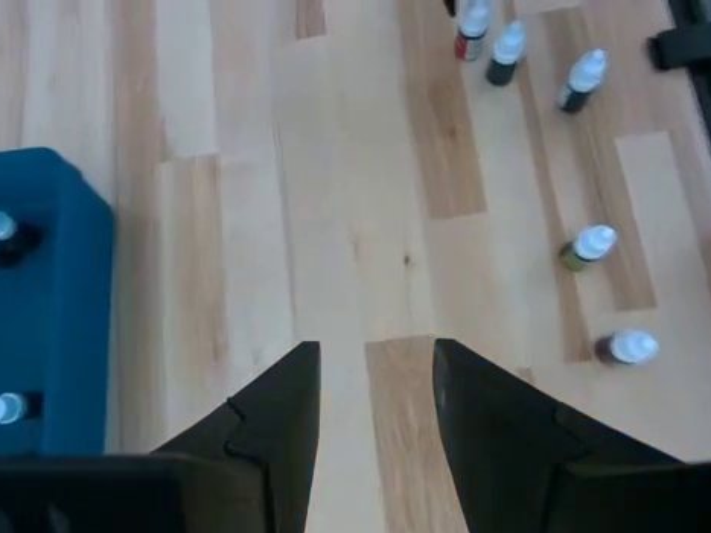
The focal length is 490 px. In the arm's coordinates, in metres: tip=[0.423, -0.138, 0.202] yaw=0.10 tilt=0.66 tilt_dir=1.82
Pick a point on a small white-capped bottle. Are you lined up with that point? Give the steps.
Small white-capped bottle: pixel (594, 242)
Spot straight below the gripper: (391, 409)
Offset right in the image ≈ 0.114 m
Offset up in the image ≈ 0.083 m
Image right, in the arm's axes = (cos(yaw), sin(yaw)) = (cos(0.10), sin(0.10)) = (0.995, 0.100)
Image up, in the arm's axes = (-sin(yaw), cos(yaw)) = (-0.100, 0.995)
Move = offset right · image right + offset up · image up = 0.114 · (0.995, 0.100) + 0.083 · (-0.100, 0.995) = (0.105, 0.094) m
Target = tip + move = (0.423, -0.138) + (0.105, 0.094) = (0.528, -0.044) m
Distance to move = √(0.105² + 0.094²) = 0.141 m
Lined up (within 0.02 m)? 0.141 ≥ 0.02, so no
